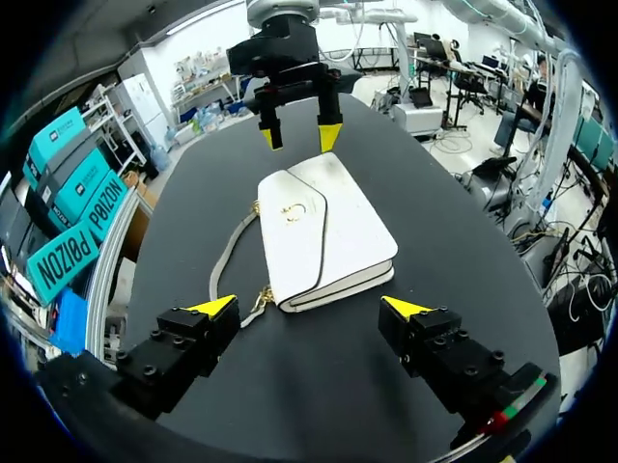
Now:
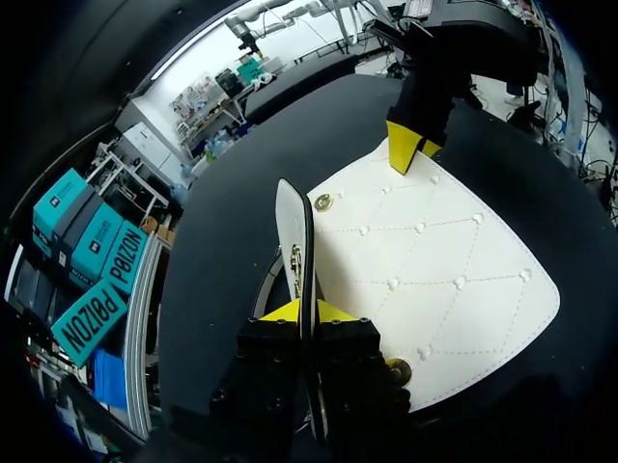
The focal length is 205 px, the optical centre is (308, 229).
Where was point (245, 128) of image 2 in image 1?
[237, 107]
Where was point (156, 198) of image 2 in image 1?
[136, 154]
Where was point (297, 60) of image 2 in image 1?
hidden
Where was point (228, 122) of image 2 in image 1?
[223, 97]
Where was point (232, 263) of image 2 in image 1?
[212, 224]
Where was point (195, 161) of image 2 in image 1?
[181, 126]
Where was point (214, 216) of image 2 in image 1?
[202, 186]
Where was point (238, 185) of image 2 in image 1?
[227, 166]
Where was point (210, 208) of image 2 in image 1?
[199, 179]
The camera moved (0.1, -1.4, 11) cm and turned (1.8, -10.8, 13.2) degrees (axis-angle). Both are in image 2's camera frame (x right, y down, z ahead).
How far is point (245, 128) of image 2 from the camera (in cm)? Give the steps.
In image 1: (237, 107)
Lens distortion: too large to triangulate
Depth by eye ~ 365.6 cm
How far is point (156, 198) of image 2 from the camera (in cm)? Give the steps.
In image 1: (136, 154)
Lens distortion: too large to triangulate
Depth by eye ~ 286.5 cm
